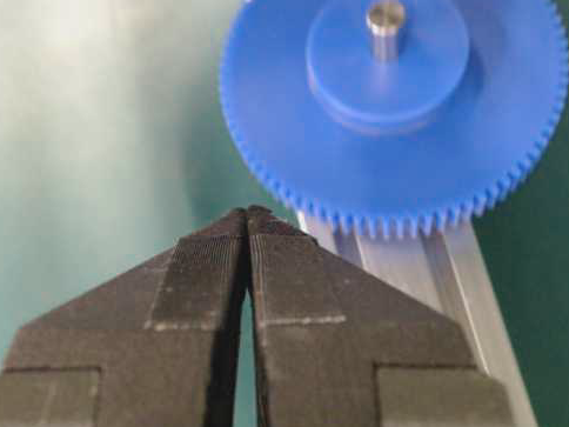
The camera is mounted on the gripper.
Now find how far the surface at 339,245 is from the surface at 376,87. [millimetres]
59 millimetres
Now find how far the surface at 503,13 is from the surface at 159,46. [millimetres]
155 millimetres
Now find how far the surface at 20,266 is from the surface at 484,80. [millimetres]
200 millimetres
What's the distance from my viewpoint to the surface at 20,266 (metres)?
0.320 metres
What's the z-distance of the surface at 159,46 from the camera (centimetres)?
34.6 centimetres
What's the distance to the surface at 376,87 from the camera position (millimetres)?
253 millimetres
